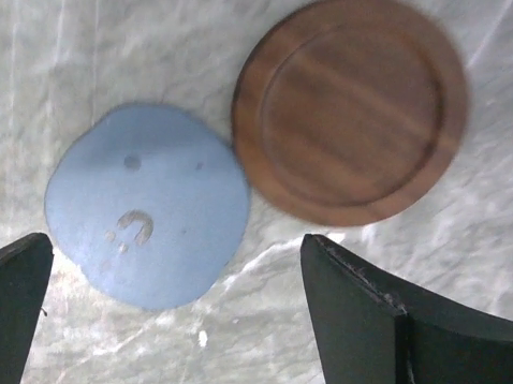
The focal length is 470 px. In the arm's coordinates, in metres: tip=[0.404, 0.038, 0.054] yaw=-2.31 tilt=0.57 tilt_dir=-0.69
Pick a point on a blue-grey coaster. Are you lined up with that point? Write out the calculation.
Blue-grey coaster: pixel (148, 192)
Going straight down, the gripper lands at: (183, 197)
Gap right in the picture ≈ -0.013 m
Gap up in the picture ≈ 0.003 m
Picture right, in the arm's axes = (cos(yaw), sin(yaw)) = (cos(-2.31), sin(-2.31)) = (-0.674, -0.739)
Picture up, in the arm's axes = (-sin(yaw), cos(yaw)) = (0.739, -0.674)
Move = gap right × picture right + gap up × picture up = -0.013 × (-0.674, -0.739) + 0.003 × (0.739, -0.674) = (0.011, 0.008) m
New position = tip + move = (0.404, 0.038) + (0.011, 0.008) = (0.415, 0.046) m
Distance to move = √(0.011² + 0.008²) = 0.014 m
Lined up (within 0.02 m)? 0.014 < 0.02, so yes
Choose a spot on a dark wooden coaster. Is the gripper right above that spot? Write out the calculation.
Dark wooden coaster: pixel (350, 105)
Going straight down, the gripper lands at: (183, 197)
Gap right in the picture ≈ 0.065 m
Gap up in the picture ≈ 0.037 m
Picture right, in the arm's axes = (cos(yaw), sin(yaw)) = (cos(-2.31), sin(-2.31)) = (-0.674, -0.739)
Picture up, in the arm's axes = (-sin(yaw), cos(yaw)) = (0.739, -0.674)
Move = gap right × picture right + gap up × picture up = 0.065 × (-0.674, -0.739) + 0.037 × (0.739, -0.674) = (-0.016, -0.073) m
New position = tip + move = (0.404, 0.038) + (-0.016, -0.073) = (0.388, -0.035) m
Distance to move = √((-0.016)² + (-0.073)²) = 0.075 m
Lined up (within 0.02 m)? 0.075 ≥ 0.02, so no
